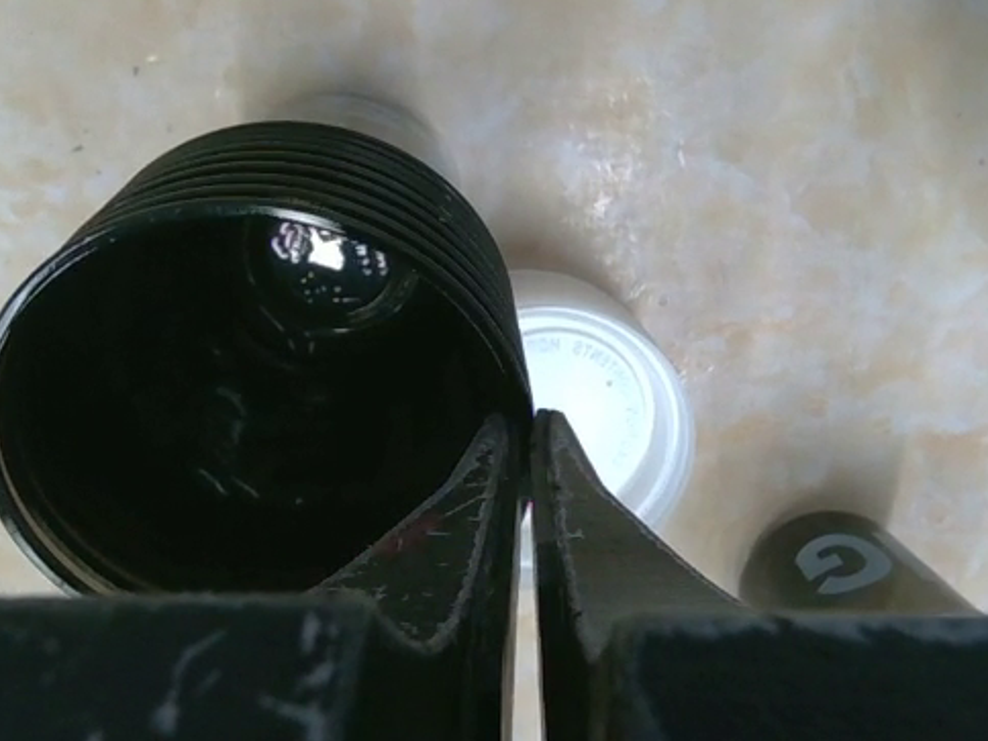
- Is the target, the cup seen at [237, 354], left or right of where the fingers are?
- Going by the photo, left.
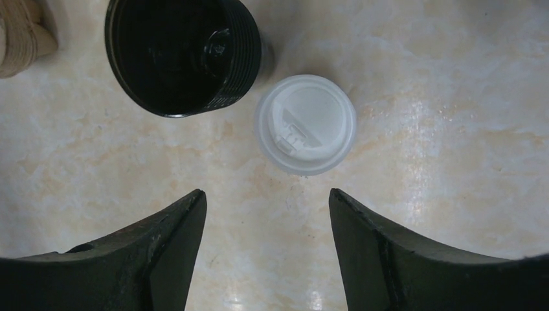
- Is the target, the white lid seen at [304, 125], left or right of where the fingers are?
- Going by the photo, right.
